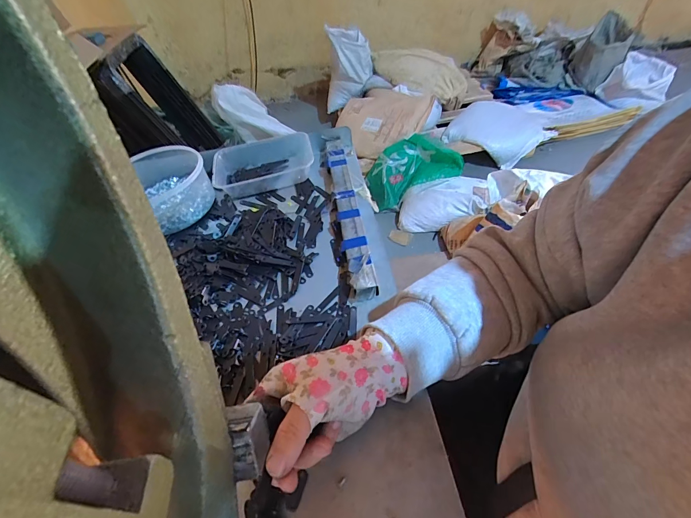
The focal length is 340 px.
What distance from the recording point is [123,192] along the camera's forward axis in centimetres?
9.3

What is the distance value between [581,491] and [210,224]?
0.518 meters

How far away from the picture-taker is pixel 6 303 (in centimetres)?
8.4

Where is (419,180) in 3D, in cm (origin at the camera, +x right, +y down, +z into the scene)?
(37.9, -40.2, 174.9)

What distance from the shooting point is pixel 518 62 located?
2371mm

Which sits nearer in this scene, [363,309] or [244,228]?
[363,309]

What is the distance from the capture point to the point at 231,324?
0.396 m

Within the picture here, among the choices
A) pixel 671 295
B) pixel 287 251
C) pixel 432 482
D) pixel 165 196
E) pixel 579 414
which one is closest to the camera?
pixel 671 295

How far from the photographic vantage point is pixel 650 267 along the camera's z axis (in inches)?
7.91

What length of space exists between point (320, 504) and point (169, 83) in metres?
1.701

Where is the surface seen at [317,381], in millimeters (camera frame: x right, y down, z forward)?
(-21, 90, 250)

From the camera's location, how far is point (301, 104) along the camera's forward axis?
2.647 metres

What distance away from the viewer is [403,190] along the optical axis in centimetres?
174.8

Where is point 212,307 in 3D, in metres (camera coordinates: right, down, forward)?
(-0.160, 0.059, 0.413)

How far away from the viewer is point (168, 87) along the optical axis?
1.500 m

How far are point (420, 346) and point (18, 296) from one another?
0.854ft

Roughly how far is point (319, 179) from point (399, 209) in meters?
1.204

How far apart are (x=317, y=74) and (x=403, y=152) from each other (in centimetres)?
130.7

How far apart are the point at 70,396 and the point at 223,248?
376 mm

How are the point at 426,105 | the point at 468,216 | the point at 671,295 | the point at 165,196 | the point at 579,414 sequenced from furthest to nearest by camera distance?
the point at 426,105 → the point at 468,216 → the point at 165,196 → the point at 579,414 → the point at 671,295

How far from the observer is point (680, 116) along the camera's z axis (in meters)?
0.212

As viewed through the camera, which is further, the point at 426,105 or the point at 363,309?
the point at 426,105

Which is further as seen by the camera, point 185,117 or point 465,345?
point 185,117
